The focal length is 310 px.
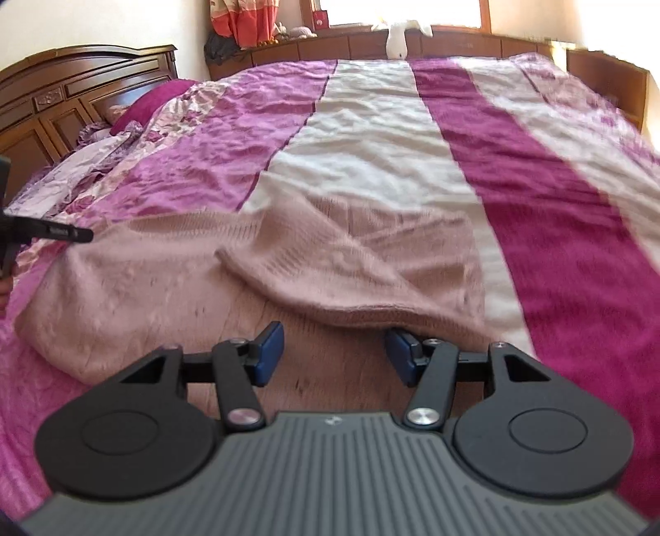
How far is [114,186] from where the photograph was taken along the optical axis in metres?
0.58

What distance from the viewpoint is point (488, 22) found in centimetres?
179.1

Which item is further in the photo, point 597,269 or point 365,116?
point 365,116

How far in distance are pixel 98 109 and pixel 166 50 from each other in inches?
32.72

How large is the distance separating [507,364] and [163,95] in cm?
148.1

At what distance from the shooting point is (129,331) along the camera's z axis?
0.568 feet

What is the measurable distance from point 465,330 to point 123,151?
1.11m

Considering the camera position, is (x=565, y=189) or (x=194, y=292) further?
(x=565, y=189)

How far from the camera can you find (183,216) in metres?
0.34

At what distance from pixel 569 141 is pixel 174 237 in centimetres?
64.7

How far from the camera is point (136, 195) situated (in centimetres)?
50.2

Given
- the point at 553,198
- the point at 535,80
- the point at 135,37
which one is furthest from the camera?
the point at 135,37

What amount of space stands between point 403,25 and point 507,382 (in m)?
2.32

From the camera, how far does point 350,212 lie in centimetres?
29.9

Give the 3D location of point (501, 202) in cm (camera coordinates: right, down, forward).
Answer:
(17.6, -5.6, 28.6)

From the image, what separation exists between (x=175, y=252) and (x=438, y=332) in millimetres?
248

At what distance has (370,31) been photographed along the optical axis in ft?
5.82

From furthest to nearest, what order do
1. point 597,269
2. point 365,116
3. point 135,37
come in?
1. point 135,37
2. point 365,116
3. point 597,269

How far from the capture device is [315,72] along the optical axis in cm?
104.8

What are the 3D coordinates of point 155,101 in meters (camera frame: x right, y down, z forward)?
(-0.762, -0.657, 1.026)

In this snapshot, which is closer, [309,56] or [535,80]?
[535,80]

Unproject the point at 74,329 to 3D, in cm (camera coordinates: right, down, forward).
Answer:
(-21.6, 6.2, 18.1)

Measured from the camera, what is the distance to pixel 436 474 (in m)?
0.04
